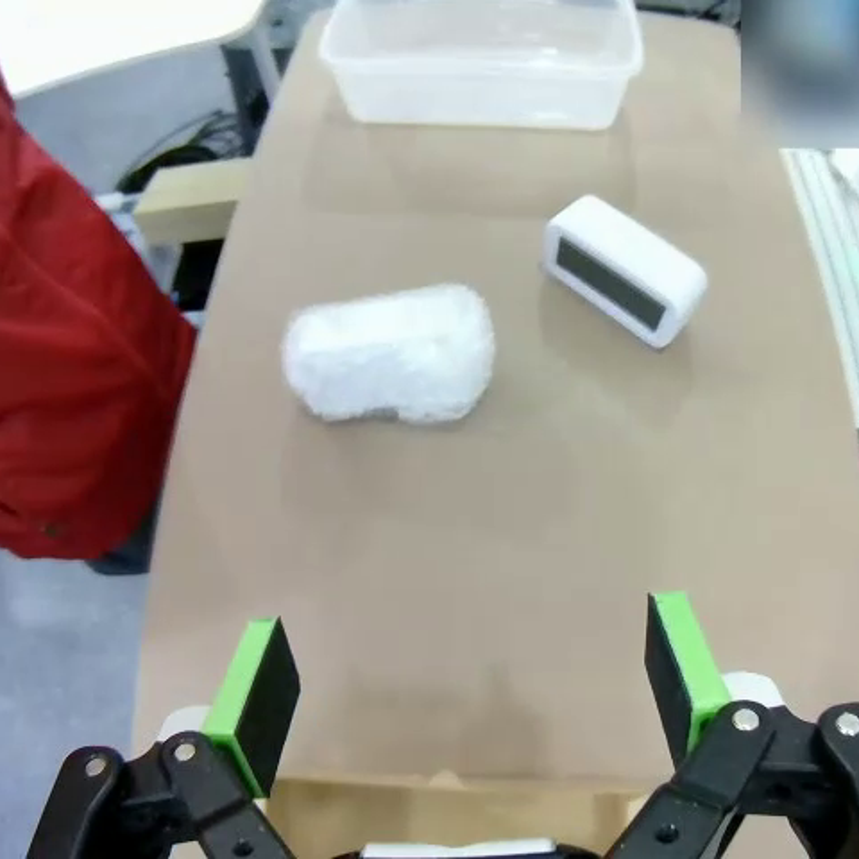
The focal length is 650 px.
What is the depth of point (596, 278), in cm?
52.6
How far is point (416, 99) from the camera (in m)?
0.608
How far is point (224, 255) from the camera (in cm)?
60.1
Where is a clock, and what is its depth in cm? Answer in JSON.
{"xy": [632, 276], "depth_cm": 49.2}
